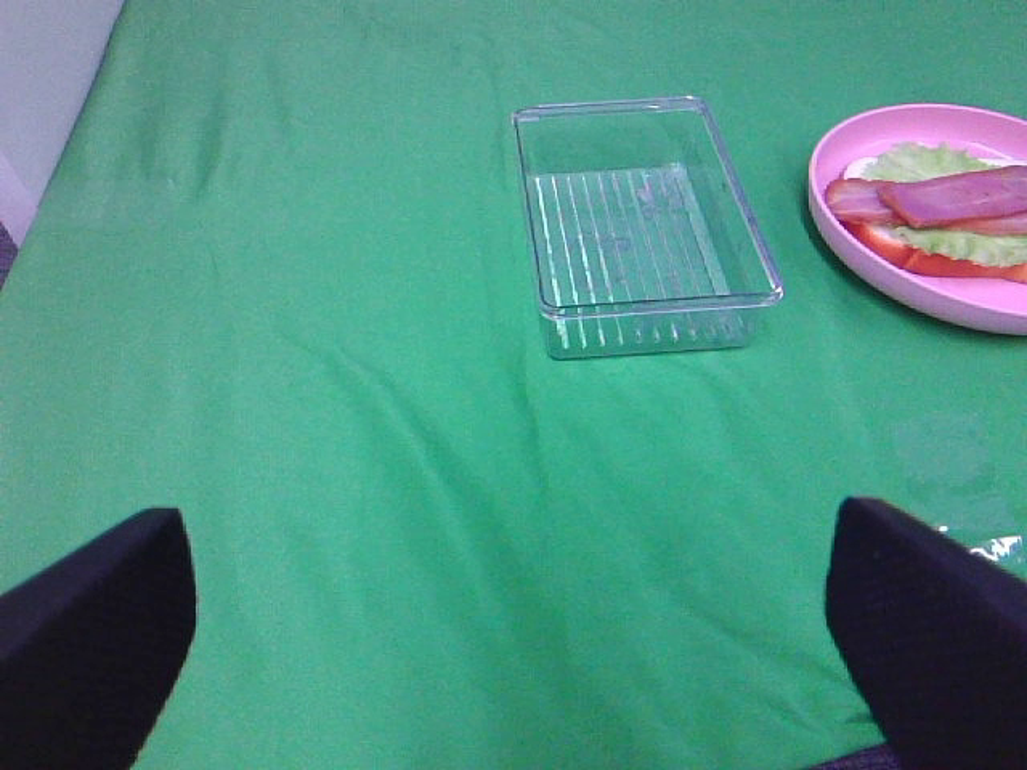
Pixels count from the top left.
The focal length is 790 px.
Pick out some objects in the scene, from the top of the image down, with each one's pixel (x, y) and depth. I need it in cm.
- green lettuce leaf: [905, 161], 53.8 cm
- bacon slice: [1002, 191], 49.8 cm
- bacon slice: [851, 199], 50.8 cm
- bacon slice: [1016, 223], 49.6 cm
- clear plastic tray: [644, 233], 53.1 cm
- bacon slice: [880, 239], 49.5 cm
- pink plate: [995, 305], 48.2 cm

